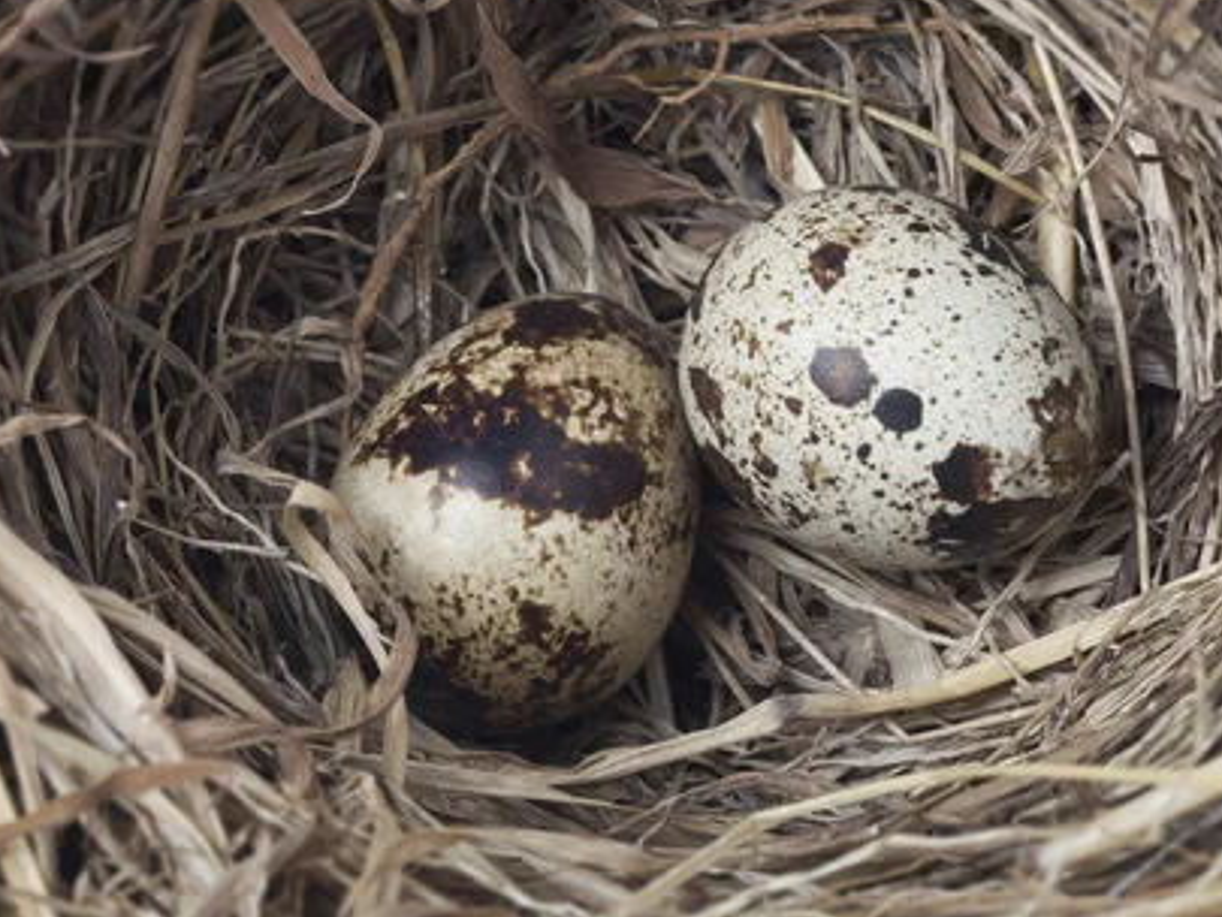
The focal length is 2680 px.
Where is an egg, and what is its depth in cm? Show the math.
Location: (529, 511)
Edge pixels: (499, 731), (556, 297)
Size in pixels = sqrt((556 - 499)**2 + (731 - 297)**2) = 438 px
True size ~ 3.1 cm
Depth = focal length * true size / size in pixels = 2680 * 3.1 / 438 = 19.0 cm
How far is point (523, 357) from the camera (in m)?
0.19
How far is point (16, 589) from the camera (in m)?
0.17
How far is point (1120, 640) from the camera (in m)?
0.19
